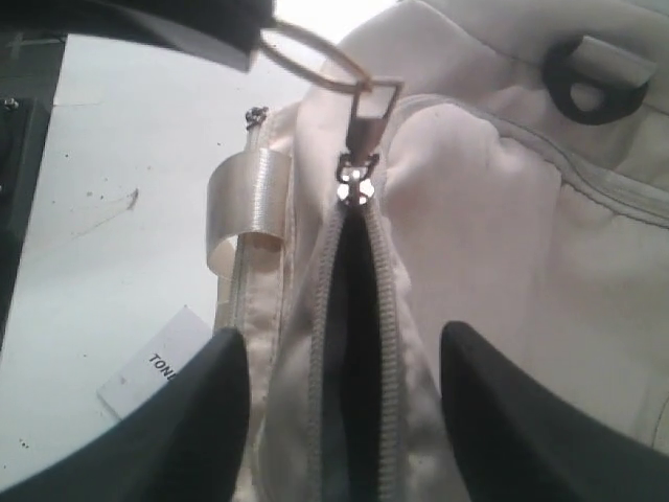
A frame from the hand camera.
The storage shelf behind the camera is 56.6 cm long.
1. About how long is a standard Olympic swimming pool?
About 50 metres
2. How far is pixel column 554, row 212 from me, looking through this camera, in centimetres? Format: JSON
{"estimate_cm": 25.8}
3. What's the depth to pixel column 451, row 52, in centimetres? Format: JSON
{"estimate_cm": 24.5}
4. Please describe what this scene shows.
A pale fabric item, which looks like a bag or pouch, lies on a white surface with its zipper partly open. Dark gripper fingers are at the bottom, and another dark object at the top left is by a loop attached to the zipper pull. A small card with dark lettering lies on the surface to the left.
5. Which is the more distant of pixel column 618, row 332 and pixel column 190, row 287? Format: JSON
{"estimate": "pixel column 190, row 287"}
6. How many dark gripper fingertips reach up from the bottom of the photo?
Two dark fingertips reach up from the bottom.
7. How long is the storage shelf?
The storage shelf is 56.6 cm long.
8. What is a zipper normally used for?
It is used to open and close an item such as a bag or a piece of clothing.
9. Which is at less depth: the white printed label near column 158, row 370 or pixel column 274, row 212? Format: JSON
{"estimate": "pixel column 274, row 212"}
